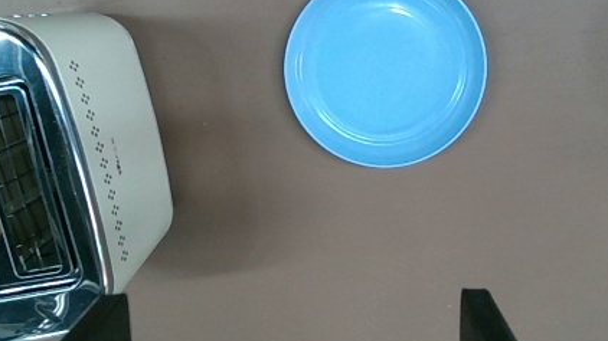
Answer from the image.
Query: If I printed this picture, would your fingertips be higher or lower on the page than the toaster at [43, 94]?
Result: Lower.
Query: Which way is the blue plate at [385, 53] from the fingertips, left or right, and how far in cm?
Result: 6.1 cm right.
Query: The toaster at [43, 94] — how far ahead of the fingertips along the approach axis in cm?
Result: 23.8 cm.
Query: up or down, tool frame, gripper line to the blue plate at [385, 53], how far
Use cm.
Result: 6.6 cm up.
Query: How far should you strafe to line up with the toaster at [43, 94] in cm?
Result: 19.8 cm left.
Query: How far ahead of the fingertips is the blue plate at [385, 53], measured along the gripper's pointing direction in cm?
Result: 40.7 cm.
